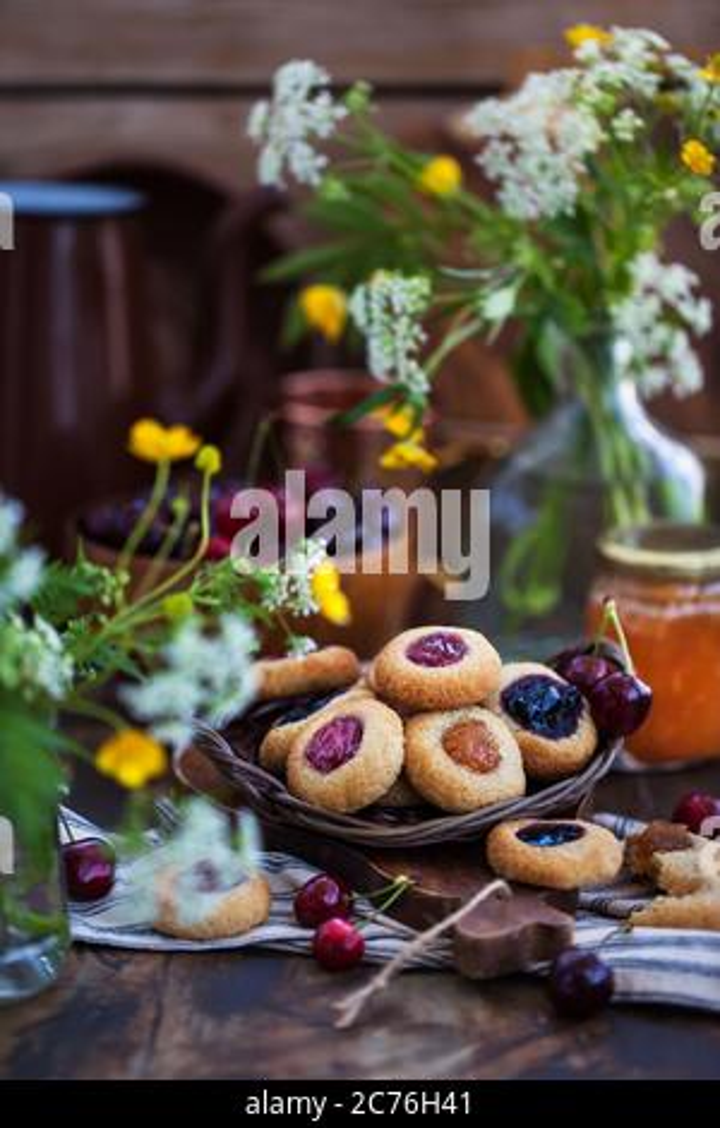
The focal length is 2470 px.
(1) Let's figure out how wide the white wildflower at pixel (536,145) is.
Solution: 7 cm
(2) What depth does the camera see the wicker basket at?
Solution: 102 cm
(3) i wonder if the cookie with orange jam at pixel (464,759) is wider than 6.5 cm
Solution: no
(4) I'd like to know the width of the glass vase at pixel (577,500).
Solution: 12 cm
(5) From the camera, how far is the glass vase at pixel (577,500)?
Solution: 138 cm
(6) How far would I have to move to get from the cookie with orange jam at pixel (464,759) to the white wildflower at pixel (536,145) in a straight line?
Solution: 34 cm
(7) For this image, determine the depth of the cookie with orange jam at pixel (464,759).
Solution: 101 cm
